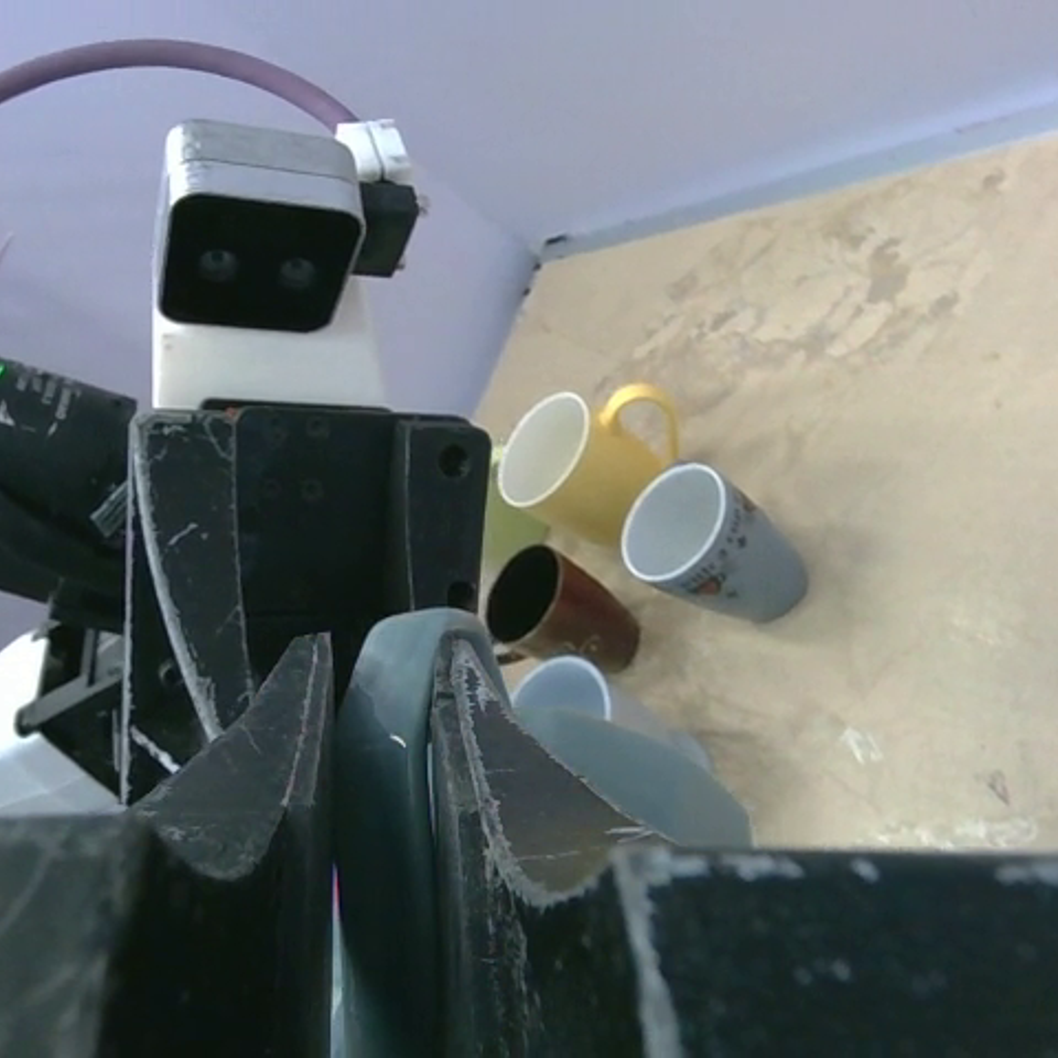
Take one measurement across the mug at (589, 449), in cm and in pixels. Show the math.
Physical span ≈ 10.0 cm
Endpoints: (541, 519), (636, 384)
Apparent span = sqrt((636 - 541)^2 + (519 - 384)^2) = 165 px
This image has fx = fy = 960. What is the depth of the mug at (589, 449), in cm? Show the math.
Depth = focal length * physical span / apparent span = 960 * 10.0 / 165 = 58.2 cm
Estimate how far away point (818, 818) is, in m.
0.467
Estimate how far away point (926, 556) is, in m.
0.478
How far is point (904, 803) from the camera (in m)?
0.436
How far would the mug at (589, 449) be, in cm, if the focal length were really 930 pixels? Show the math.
Depth = focal length * physical span / apparent span = 930 * 10.0 / 165 = 56.4 cm
